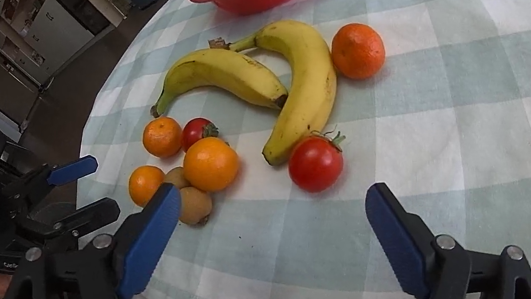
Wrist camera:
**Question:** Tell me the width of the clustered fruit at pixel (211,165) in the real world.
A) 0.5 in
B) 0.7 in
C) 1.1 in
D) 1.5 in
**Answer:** D

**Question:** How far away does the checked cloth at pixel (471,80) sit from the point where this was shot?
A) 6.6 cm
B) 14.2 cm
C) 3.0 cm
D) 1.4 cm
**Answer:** B

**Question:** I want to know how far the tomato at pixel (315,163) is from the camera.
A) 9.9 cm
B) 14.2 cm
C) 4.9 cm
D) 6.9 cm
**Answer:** B

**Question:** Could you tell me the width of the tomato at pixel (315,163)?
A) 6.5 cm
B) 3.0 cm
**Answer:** B

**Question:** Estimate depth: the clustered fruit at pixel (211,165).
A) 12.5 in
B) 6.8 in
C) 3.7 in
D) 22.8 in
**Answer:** B

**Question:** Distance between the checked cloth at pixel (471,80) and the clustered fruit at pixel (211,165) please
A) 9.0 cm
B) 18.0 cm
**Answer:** B

